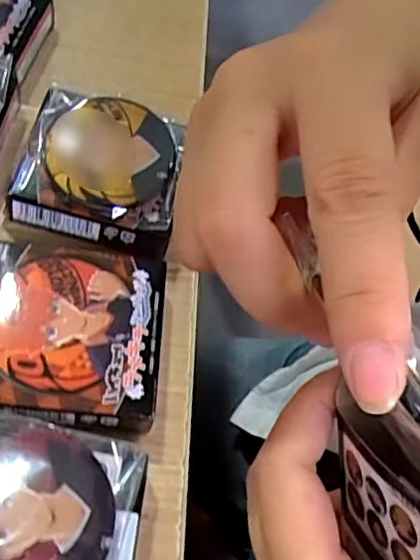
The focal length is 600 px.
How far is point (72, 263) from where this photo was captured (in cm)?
23.9

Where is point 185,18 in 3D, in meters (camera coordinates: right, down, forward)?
(-0.015, -0.162, 0.367)

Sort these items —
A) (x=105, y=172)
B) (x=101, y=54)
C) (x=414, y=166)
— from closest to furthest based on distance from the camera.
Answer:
(x=414, y=166)
(x=105, y=172)
(x=101, y=54)

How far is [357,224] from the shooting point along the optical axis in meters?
0.12

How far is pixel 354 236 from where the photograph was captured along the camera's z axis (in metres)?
0.12

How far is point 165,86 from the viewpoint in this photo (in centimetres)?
33.5

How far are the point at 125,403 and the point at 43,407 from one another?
2.9cm

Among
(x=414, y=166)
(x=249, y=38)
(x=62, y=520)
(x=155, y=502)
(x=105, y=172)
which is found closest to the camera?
(x=414, y=166)

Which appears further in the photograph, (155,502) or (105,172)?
(105,172)

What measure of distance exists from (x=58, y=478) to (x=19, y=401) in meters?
0.03

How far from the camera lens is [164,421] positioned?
0.784 feet

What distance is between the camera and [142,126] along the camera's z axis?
0.864ft

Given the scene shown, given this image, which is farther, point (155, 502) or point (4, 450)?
point (155, 502)

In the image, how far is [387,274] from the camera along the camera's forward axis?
0.11 metres

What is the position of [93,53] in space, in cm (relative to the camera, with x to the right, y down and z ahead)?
(-6.6, -12.9, 33.6)

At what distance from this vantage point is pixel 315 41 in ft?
0.45

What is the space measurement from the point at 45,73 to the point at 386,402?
28.2 centimetres

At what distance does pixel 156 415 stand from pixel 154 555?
0.163ft

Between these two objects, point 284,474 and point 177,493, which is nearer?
point 284,474

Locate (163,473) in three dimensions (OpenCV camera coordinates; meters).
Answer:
(-0.017, 0.072, 0.230)

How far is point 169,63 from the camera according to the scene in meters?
0.35

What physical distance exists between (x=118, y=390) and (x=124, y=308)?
3.3 centimetres

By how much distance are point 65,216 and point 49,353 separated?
0.07m
